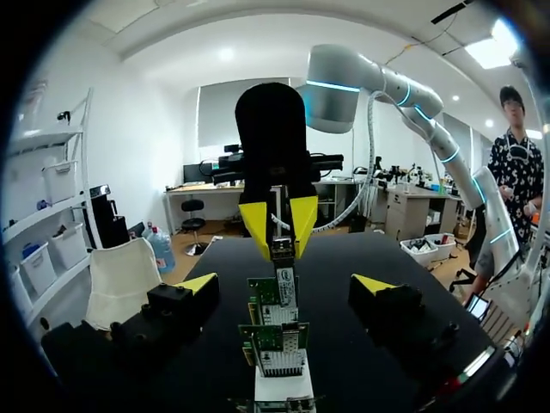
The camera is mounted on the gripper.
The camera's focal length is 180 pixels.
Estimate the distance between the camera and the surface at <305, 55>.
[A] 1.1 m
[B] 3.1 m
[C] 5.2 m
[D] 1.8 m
[D]

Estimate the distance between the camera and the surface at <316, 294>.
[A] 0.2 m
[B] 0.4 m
[B]

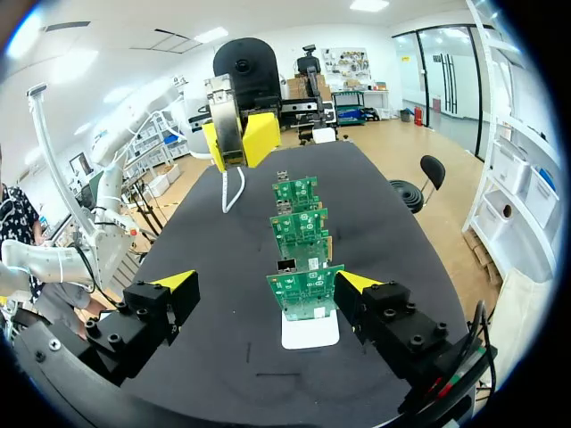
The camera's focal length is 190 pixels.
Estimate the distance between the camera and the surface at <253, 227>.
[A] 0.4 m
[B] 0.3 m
[A]

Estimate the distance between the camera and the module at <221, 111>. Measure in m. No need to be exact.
0.1 m.

